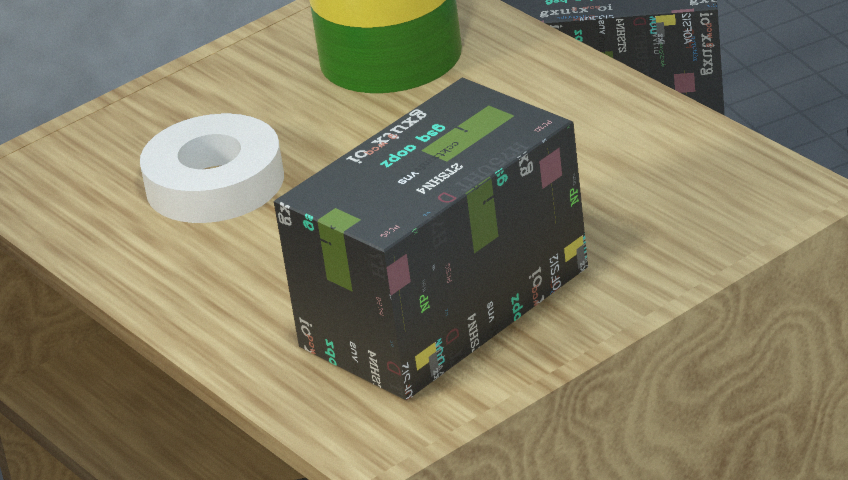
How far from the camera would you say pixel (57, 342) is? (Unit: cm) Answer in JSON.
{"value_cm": 156}
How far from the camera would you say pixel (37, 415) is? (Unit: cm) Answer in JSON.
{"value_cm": 152}
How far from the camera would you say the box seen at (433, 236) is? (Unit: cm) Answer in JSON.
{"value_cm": 125}
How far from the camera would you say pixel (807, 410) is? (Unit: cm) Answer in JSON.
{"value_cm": 139}
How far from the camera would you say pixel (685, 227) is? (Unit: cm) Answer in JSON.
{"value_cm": 136}
